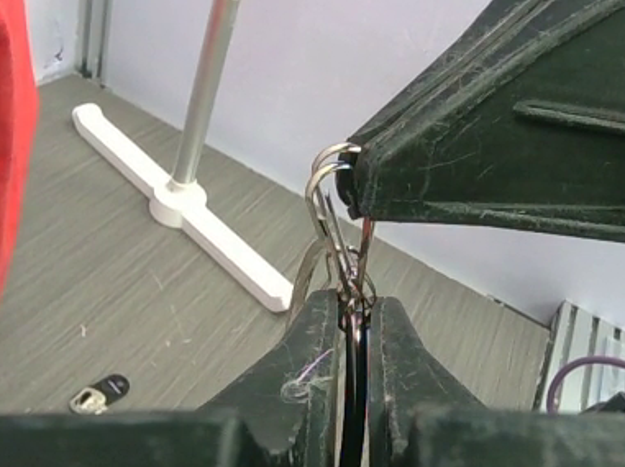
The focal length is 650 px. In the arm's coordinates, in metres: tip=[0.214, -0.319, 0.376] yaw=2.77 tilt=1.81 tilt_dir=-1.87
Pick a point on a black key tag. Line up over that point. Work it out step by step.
Black key tag: at (112, 389)
Going straight down, the gripper lands at: (348, 308)
Error right in the image ~ -0.095 m
Error up in the image ~ 0.233 m (measured parallel to the ground, though from here the point appears below the landing spot)
Image right, in the arm's axes = (cos(yaw), sin(yaw)) = (cos(2.77), sin(2.77)) = (-0.932, 0.363)
Image up, in the arm's axes = (-sin(yaw), cos(yaw)) = (-0.363, -0.932)
Move = error right * image right + error up * image up = -0.095 * (-0.932, 0.363) + 0.233 * (-0.363, -0.932) = (0.004, -0.252) m
New position = tip + move = (0.214, -0.319) + (0.004, -0.252) = (0.218, -0.571) m
Length of the move = sqrt(0.004**2 + (-0.252)**2) = 0.252 m
Already lined up (within 0.02 m)? 0.252 >= 0.02, so no
